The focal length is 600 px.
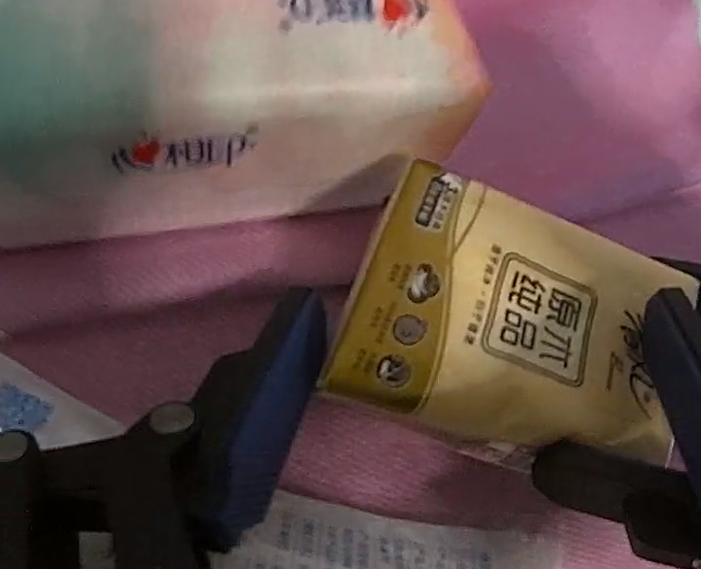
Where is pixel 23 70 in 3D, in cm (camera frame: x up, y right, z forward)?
(3.3, -6.0, 9.0)

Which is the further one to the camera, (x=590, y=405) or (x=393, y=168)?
(x=393, y=168)

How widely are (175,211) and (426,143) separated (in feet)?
0.186

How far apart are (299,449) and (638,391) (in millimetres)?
74

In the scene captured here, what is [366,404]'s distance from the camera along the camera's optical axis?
4.25 inches

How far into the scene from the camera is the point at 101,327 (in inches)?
5.10

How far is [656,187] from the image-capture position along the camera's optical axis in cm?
17.2

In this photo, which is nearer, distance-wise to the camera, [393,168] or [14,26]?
[14,26]

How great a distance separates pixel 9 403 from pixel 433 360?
88 millimetres

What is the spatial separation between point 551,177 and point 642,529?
10.8 centimetres

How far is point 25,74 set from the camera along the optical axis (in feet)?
0.294

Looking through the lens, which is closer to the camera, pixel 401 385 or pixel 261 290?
pixel 401 385

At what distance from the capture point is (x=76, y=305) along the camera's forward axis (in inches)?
5.06

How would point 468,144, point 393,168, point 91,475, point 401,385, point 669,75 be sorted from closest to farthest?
point 91,475, point 401,385, point 393,168, point 468,144, point 669,75

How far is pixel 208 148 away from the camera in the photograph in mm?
107

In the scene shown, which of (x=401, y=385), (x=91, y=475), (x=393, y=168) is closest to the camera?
(x=91, y=475)

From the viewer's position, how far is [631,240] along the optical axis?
0.165 m

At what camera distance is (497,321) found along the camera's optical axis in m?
0.112

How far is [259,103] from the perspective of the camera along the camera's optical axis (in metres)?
0.101

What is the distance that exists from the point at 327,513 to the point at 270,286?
0.174 feet

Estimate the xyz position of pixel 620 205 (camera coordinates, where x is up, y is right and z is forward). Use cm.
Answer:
(2.2, 8.2, 16.8)

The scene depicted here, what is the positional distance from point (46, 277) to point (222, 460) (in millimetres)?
74

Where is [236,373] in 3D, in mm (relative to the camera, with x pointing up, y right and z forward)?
(-15, -19, 99)
